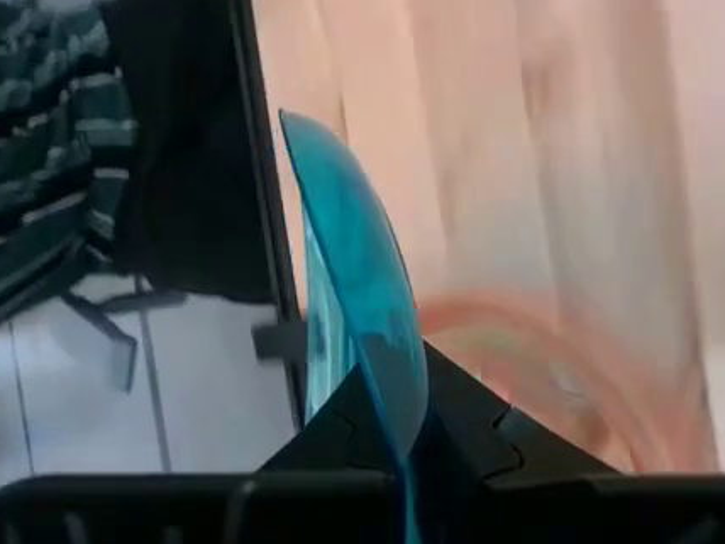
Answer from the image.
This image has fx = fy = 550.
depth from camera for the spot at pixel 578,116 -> 208mm
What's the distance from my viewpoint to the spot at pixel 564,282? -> 219mm
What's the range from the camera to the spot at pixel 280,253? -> 331mm
